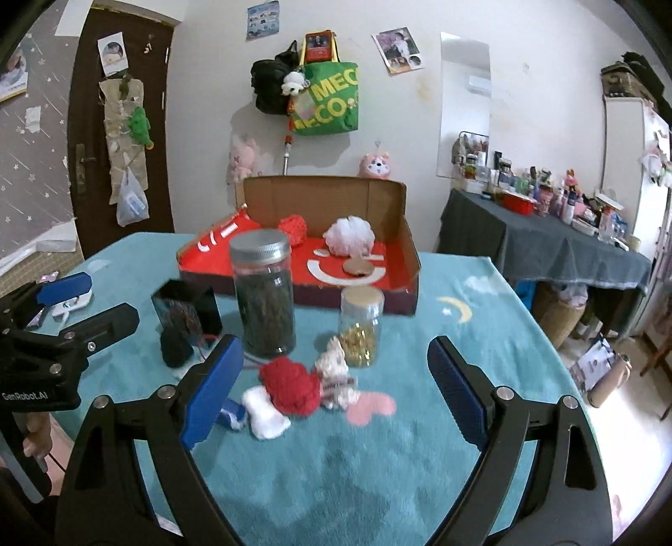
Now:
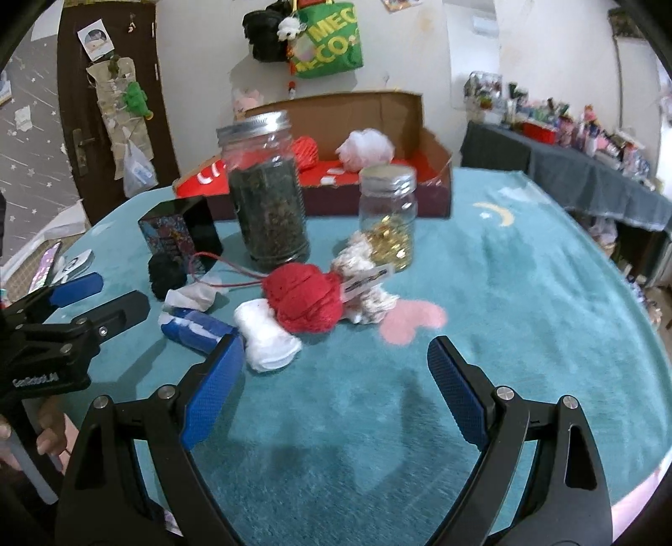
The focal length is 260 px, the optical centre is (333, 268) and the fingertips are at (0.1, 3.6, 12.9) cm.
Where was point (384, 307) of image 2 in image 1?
[350, 401]
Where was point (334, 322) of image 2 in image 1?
[314, 409]
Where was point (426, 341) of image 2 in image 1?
[378, 423]
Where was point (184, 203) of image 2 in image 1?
[194, 292]
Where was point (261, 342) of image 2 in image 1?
[262, 419]
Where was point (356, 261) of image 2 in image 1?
[332, 367]
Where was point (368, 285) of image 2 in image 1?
[339, 388]
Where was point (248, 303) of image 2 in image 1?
[251, 389]
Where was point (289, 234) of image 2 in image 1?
[281, 333]
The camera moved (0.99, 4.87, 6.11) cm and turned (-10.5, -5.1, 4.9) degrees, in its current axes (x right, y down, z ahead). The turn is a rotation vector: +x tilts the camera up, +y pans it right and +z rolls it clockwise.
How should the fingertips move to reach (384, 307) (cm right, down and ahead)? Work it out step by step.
In image 1: (350, 401)
Lens distortion: too large to triangulate
Depth by eye ≈ 14.7 cm
Right of the camera = (x - centre x) * depth / focal length = (384 - 333) * 14.7 / 260 = 2.9 cm
Down from the camera = (y - centre y) * depth / focal length = (307 - 268) * 14.7 / 260 = 2.2 cm
From the fingertips = (right, down, depth) - fingertips = (2.9, 2.2, 14.7) - (0.1, 3.6, 12.9) = (2.8, -1.4, 1.8) cm
Would the fingertips close on that exact spot? no
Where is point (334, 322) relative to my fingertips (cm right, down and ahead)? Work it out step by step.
In image 1: (314, 409)
Lens distortion: too large to triangulate
Depth by eye ≈ 14.6 cm
Right of the camera = (x - centre x) * depth / focal length = (334 - 333) * 14.6 / 260 = 0.1 cm
Down from the camera = (y - centre y) * depth / focal length = (322 - 268) * 14.6 / 260 = 3.0 cm
From the fingertips = (right, down, depth) - fingertips = (0.1, 3.0, 14.6) - (0.1, 3.6, 12.9) = (0.0, -0.6, 1.7) cm
Would the fingertips close on that exact spot? no
